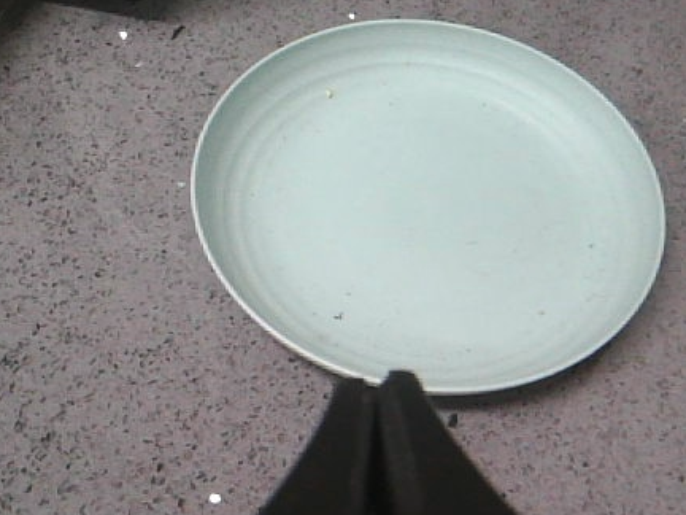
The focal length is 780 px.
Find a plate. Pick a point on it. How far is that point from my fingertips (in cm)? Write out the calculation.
Where the fingertips would meet: at (386, 433), depth ≈ 11.7 cm
Plate: at (424, 199), depth ≈ 35.9 cm
Forward = object depth - fingertip depth = 35.9 - 11.7 = 24.2 cm
Right of the fingertips ≈ 1.9 cm
Down from the fingertips ≈ -4.2 cm
Total distance = √(forward² + right² + down²) = √(24.2² + 1.9² + (-4.2)²) = 24.6 cm
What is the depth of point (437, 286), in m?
0.332
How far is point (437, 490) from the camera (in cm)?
8.1
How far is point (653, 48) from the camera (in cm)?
44.7
